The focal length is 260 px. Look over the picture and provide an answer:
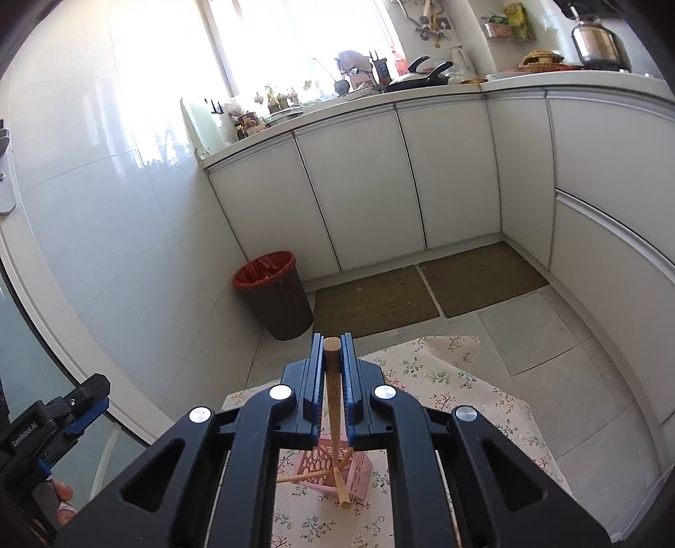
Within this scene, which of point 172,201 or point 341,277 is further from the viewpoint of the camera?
point 341,277

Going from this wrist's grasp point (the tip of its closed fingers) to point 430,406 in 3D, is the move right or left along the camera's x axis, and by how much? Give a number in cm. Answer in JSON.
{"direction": "right", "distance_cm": 16.3}

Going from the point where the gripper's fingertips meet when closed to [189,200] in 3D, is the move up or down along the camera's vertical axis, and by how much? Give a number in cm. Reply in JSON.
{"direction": "up", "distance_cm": 31.8}

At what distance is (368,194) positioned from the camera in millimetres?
998

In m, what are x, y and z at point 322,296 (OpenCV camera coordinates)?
(-0.051, 0.084, 1.228)

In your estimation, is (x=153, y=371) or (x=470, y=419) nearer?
(x=470, y=419)

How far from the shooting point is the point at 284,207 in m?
1.03

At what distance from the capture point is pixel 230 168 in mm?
937

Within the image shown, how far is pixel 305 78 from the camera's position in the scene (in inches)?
48.02

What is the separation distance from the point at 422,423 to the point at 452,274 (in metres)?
1.11

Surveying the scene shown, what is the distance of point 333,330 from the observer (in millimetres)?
1013

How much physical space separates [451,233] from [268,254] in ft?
2.68

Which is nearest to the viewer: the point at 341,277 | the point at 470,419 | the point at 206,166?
the point at 470,419

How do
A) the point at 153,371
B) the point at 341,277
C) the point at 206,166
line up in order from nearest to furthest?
1. the point at 153,371
2. the point at 206,166
3. the point at 341,277

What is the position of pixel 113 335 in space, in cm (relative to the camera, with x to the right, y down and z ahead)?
(-48.6, 12.8, 41.3)

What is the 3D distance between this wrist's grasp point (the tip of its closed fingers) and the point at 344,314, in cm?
95.2

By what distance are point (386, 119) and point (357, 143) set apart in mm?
149

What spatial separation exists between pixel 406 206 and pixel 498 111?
0.58 meters

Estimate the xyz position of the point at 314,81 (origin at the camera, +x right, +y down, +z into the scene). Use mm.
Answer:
(-112, -1171, 1225)

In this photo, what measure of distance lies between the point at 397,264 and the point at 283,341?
62.4 cm

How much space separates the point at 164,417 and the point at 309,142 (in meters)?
0.97

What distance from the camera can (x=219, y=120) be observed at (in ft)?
3.61

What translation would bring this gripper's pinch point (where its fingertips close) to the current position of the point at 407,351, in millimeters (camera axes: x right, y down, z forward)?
(143, 105, 344)

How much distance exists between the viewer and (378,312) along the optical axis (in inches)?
39.96

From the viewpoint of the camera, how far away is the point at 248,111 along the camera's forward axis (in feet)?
4.18

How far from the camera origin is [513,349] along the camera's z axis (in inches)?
25.53
